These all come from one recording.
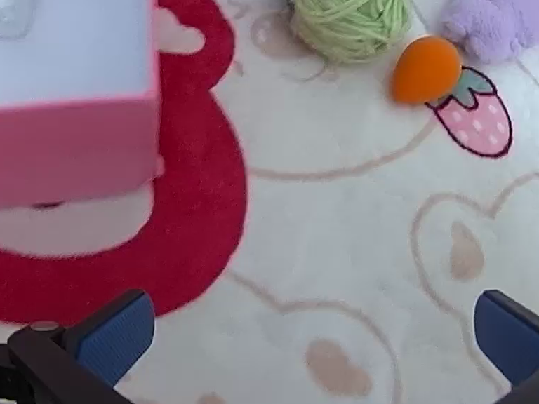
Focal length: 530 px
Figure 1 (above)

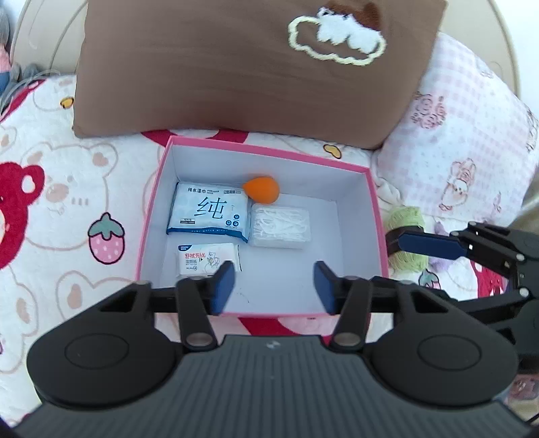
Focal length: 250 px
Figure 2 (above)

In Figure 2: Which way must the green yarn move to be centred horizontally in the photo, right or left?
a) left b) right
a)
